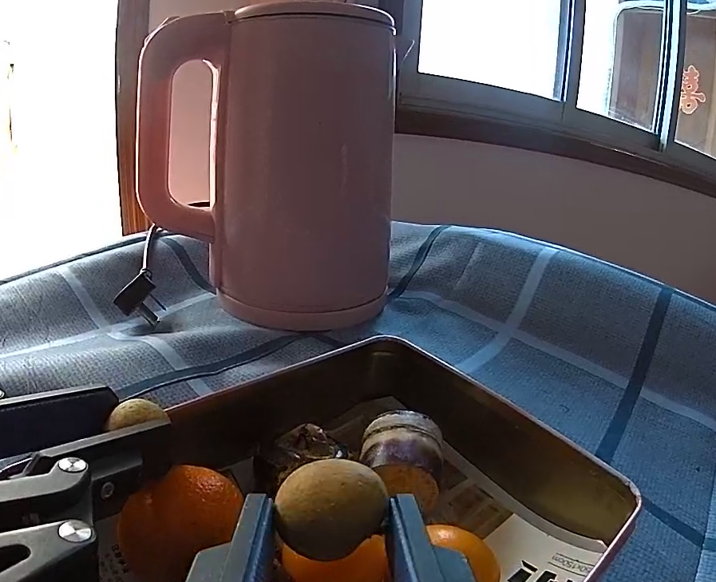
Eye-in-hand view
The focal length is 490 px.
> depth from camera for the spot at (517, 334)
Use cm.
Depth: 35.2 centimeters.
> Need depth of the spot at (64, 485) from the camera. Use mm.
The spot at (64, 485) sits about 90 millimeters away.
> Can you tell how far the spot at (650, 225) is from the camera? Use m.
1.502 meters.
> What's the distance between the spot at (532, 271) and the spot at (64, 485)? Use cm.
Best guess: 35.9 centimeters.
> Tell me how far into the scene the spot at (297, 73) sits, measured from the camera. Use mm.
About 291 millimeters.
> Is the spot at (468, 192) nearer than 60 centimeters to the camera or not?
no
